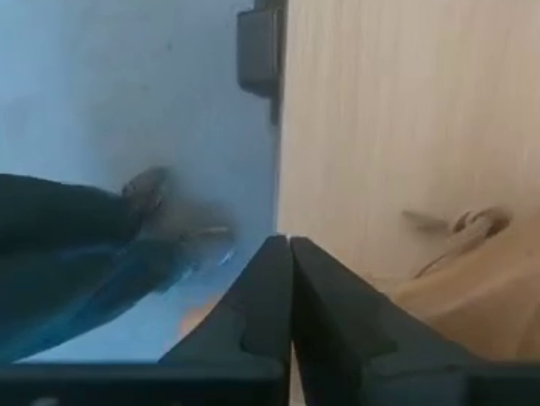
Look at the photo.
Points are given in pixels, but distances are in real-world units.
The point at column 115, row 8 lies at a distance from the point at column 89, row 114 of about 0.227 meters.
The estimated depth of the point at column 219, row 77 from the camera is 0.909 meters.
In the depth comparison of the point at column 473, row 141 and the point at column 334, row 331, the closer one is the point at column 334, row 331.
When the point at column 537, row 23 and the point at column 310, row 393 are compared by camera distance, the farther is the point at column 537, row 23.
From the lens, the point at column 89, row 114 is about 0.989 meters away.
